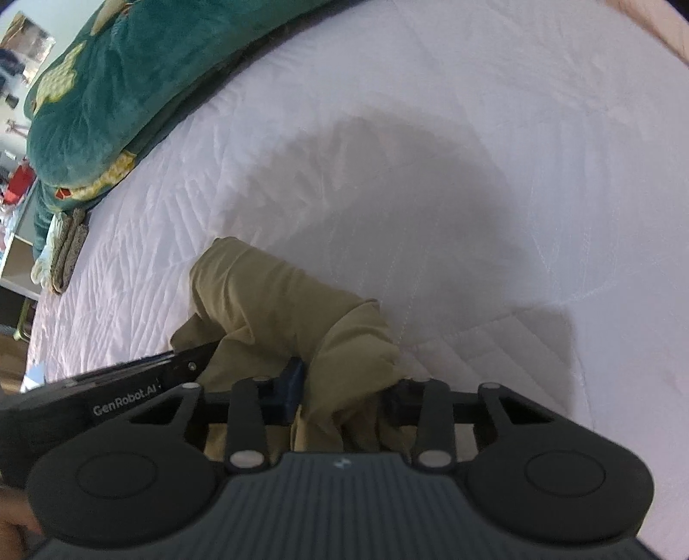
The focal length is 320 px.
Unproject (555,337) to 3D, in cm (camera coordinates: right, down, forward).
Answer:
(10.6, 2.3, 13.9)

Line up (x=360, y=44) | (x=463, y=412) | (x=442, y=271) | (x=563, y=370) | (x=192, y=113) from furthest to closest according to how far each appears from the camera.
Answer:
1. (x=192, y=113)
2. (x=360, y=44)
3. (x=442, y=271)
4. (x=563, y=370)
5. (x=463, y=412)

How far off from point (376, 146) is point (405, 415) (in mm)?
209

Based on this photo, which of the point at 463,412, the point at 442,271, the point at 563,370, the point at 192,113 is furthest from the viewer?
the point at 192,113

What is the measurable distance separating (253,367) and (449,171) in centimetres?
17.3

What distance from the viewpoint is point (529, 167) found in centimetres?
17.5

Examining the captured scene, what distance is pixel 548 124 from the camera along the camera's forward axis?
0.178 m

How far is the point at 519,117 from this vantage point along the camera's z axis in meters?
0.189

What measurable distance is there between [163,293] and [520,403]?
326mm

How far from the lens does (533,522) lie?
37 millimetres

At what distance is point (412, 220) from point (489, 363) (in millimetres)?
100

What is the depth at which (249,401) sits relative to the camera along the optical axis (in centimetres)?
8.0

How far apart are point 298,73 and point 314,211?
0.814ft

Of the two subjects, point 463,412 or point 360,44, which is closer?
point 463,412

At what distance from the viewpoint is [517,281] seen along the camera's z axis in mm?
157

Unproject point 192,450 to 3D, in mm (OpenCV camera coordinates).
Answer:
(-33, 33, 55)

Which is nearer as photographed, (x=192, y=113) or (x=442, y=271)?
(x=442, y=271)

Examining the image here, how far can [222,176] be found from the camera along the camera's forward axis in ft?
1.042

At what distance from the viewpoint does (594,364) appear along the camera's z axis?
0.124 metres

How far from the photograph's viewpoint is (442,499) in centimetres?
4.5

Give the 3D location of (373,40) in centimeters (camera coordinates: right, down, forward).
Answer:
(3.0, -31.2, 30.3)

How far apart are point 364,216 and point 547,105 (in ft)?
0.574

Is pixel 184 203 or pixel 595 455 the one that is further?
pixel 184 203
